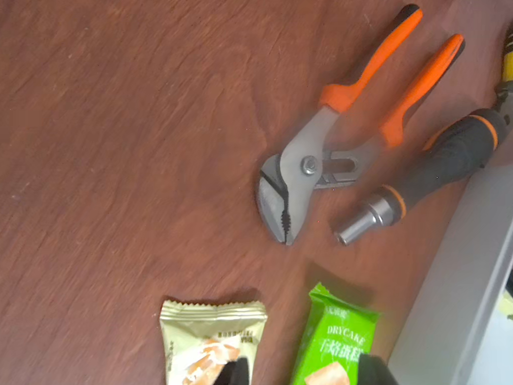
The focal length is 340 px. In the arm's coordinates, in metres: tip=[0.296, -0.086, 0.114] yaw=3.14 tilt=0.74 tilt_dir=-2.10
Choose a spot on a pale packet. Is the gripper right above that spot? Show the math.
Pale packet: pixel (198, 348)
Going straight down, the gripper lands at: (234, 302)
Offset right in the picture: about -0.019 m
Offset up in the picture: about -0.017 m
Picture right, in the arm's axes = (cos(yaw), sin(yaw)) = (cos(3.14), sin(3.14)) = (-1.000, 0.002)
Picture up, in the arm's axes = (-sin(yaw), cos(yaw)) = (-0.002, -1.000)
Move = offset right * picture right + offset up * picture up = -0.019 * (-1.000, 0.002) + (-0.017) * (-0.002, -1.000) = (0.019, 0.017) m
Target = tip + move = (0.296, -0.086) + (0.019, 0.017) = (0.315, -0.069) m
Distance to move = sqrt(0.019^2 + 0.017^2) = 0.025 m
Lined up (within 0.02 m)? 0.025 >= 0.02, so no
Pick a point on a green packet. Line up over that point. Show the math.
Green packet: pixel (322, 363)
Going straight down, the gripper lands at: (234, 302)
Offset right in the picture: about 0.048 m
Offset up in the picture: about -0.033 m
Picture right, in the arm's axes = (cos(yaw), sin(yaw)) = (cos(3.14), sin(3.14)) = (-1.000, 0.002)
Picture up, in the arm's axes = (-sin(yaw), cos(yaw)) = (-0.002, -1.000)
Move = offset right * picture right + offset up * picture up = 0.048 * (-1.000, 0.002) + (-0.033) * (-0.002, -1.000) = (-0.048, 0.033) m
Target = tip + move = (0.296, -0.086) + (-0.048, 0.033) = (0.248, -0.053) m
Distance to move = sqrt((-0.048)^2 + 0.033^2) = 0.058 m
Lined up before moving (within 0.02 m)? 0.058 >= 0.02, so no
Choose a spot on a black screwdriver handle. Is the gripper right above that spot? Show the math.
Black screwdriver handle: pixel (447, 161)
Going straight down, the gripper lands at: (234, 302)
Offset right in the picture: about 0.136 m
Offset up in the picture: about 0.078 m
Picture right, in the arm's axes = (cos(yaw), sin(yaw)) = (cos(3.14), sin(3.14)) = (-1.000, 0.002)
Picture up, in the arm's axes = (-sin(yaw), cos(yaw)) = (-0.002, -1.000)
Move = offset right * picture right + offset up * picture up = 0.136 * (-1.000, 0.002) + 0.078 * (-0.002, -1.000) = (-0.136, -0.078) m
Target = tip + move = (0.296, -0.086) + (-0.136, -0.078) = (0.160, -0.164) m
Distance to move = sqrt((-0.136)^2 + (-0.078)^2) = 0.157 m
Lined up (within 0.02 m)? 0.157 >= 0.02, so no
